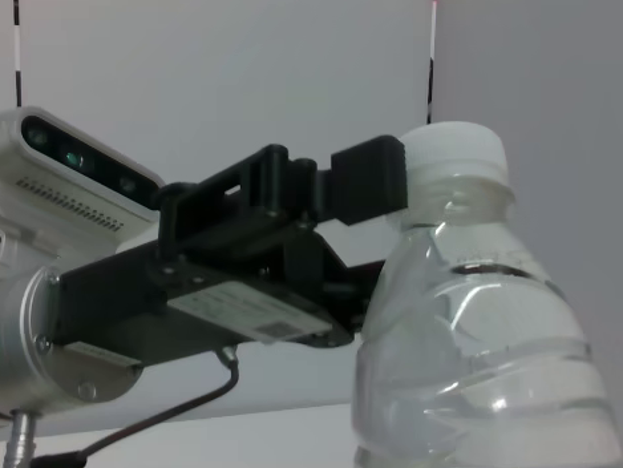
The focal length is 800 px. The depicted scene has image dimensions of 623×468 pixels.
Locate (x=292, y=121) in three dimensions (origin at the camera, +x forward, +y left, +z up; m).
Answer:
(0.795, 0.018, 0.111)

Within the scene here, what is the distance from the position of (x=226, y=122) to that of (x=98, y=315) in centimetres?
51.4

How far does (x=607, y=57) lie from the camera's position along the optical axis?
608 millimetres

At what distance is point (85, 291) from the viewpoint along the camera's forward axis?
0.282m

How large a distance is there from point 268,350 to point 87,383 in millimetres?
537

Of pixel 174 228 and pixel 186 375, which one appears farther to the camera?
pixel 186 375

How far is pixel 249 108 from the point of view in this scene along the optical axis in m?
0.777

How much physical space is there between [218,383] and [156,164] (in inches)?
9.13

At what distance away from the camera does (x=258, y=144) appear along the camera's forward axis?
0.787 m

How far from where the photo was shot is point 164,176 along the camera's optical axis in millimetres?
759

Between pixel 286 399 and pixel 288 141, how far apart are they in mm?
269

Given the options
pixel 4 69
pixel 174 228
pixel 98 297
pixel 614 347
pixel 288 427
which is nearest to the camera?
pixel 174 228

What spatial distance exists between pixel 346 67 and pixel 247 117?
0.373 ft

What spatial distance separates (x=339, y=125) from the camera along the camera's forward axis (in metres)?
0.813

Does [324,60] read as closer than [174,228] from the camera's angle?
No

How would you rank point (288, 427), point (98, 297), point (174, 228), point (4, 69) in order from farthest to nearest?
point (288, 427) → point (4, 69) → point (98, 297) → point (174, 228)

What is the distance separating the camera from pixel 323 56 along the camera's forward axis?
2.607 ft

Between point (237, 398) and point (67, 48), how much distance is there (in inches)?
14.86

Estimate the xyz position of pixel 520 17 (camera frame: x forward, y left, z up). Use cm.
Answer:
(70.4, -18.0, 18.7)

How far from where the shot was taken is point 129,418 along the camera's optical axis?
2.583 feet

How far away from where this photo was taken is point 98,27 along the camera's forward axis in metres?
0.718

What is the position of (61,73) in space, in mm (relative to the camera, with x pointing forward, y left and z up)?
(713, 222, 142)

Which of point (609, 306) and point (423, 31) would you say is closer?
point (609, 306)
